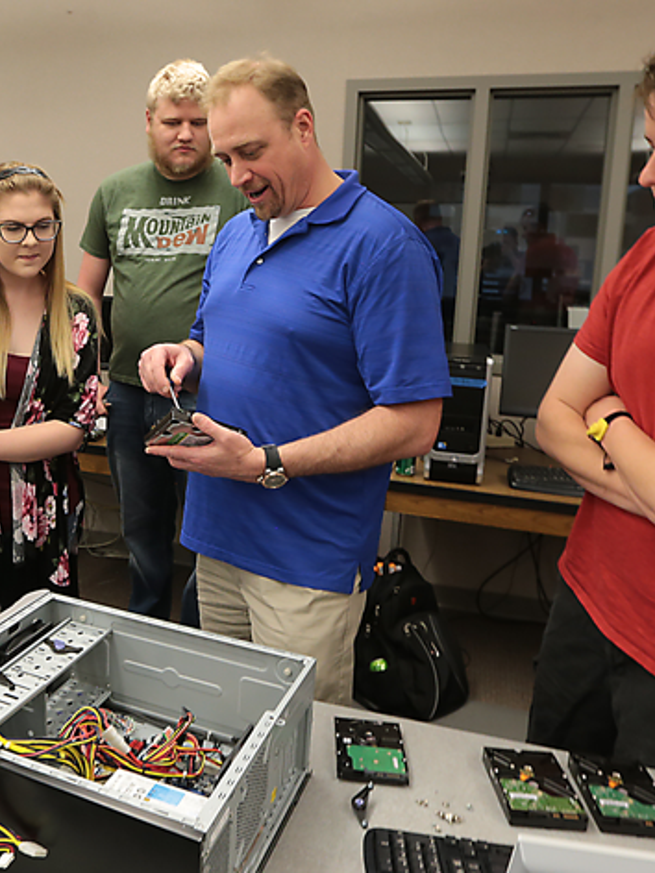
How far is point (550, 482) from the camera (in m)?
2.715
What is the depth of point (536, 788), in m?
1.048
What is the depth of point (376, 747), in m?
1.127
